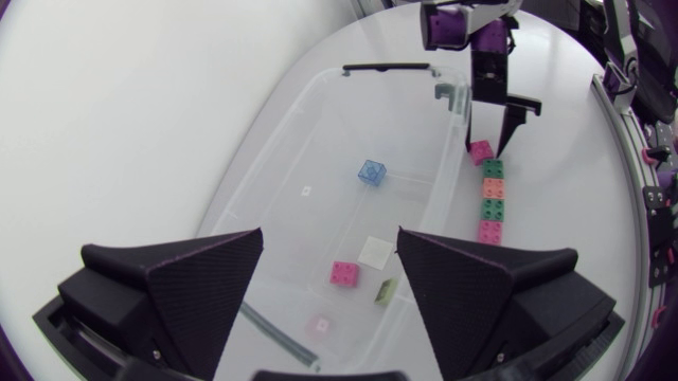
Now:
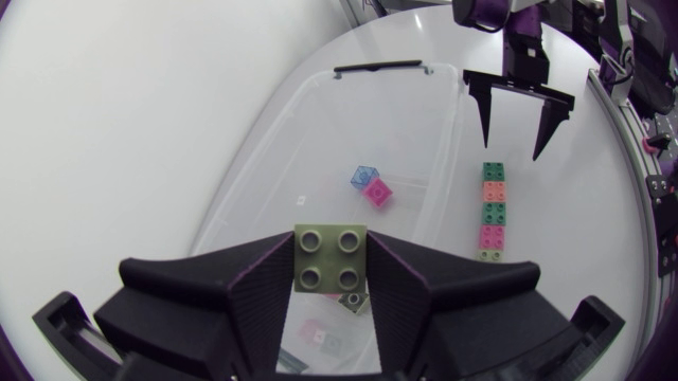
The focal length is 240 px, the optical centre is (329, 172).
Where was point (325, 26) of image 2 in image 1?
[330, 17]
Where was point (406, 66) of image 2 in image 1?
[414, 68]
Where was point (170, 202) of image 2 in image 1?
[176, 193]
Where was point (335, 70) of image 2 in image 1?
[344, 68]
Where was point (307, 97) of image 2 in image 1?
[316, 94]
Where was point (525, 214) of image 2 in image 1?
[523, 212]
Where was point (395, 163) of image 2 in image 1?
[399, 158]
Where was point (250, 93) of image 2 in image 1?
[256, 84]
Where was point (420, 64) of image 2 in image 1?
[427, 67]
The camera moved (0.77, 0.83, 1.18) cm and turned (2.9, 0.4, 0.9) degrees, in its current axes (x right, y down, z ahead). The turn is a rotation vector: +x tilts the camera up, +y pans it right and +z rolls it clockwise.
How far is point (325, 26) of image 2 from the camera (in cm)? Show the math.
Same point in image 1: (330, 17)
Lens distortion: too large to triangulate
Estimated depth: about 102.7 cm
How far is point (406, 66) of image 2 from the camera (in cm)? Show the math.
Same point in image 1: (414, 68)
Lens distortion: too large to triangulate
Estimated depth: about 21.7 cm
